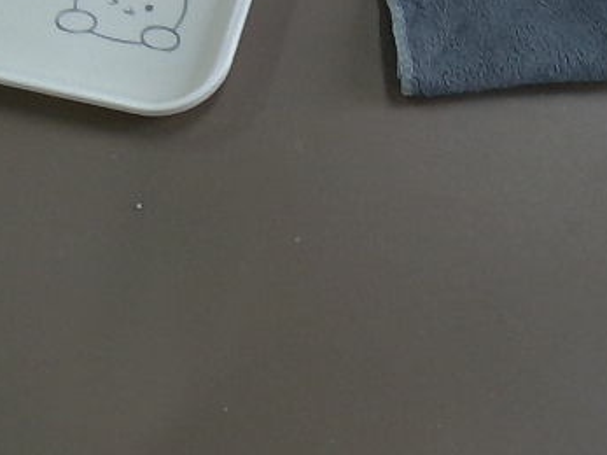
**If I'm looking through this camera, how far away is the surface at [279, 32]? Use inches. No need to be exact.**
15

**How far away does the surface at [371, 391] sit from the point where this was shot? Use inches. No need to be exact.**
13

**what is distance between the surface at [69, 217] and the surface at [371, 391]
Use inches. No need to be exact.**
6

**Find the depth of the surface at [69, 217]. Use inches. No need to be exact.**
14

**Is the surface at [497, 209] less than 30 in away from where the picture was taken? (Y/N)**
Y

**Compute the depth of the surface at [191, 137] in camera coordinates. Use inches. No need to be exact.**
14

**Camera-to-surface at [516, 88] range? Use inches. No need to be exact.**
14

